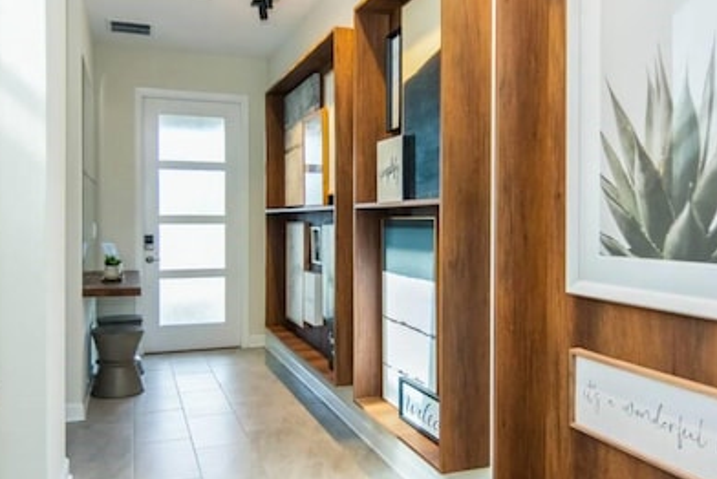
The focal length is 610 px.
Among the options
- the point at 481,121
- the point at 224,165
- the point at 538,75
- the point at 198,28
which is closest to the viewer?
the point at 538,75

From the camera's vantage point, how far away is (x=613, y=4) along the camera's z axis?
1490mm

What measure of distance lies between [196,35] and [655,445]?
15.9 feet

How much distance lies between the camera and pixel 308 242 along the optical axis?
4103 mm

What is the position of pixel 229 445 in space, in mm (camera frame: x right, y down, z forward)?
(-698, 1118, 3380)

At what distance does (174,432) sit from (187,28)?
3.16 meters

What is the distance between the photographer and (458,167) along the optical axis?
80.3 inches

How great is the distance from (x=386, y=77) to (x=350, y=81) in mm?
408

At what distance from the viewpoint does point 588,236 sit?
5.23 ft

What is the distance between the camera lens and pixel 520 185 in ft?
5.73

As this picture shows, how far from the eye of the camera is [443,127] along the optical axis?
6.63ft

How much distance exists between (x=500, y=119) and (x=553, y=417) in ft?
2.83

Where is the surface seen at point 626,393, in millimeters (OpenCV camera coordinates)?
(638, 366, 1436)

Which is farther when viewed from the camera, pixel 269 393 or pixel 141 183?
pixel 141 183

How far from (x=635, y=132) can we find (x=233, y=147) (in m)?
4.92

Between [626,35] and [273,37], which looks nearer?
[626,35]

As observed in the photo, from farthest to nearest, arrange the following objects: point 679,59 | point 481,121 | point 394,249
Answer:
1. point 394,249
2. point 481,121
3. point 679,59

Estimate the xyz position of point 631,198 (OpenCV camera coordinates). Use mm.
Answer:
(664, -100, 1458)

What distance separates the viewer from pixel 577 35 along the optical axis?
1.61 metres

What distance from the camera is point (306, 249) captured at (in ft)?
13.6

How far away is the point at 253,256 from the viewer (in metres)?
5.96

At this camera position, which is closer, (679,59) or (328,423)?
(679,59)

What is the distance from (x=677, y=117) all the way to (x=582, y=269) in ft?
1.53
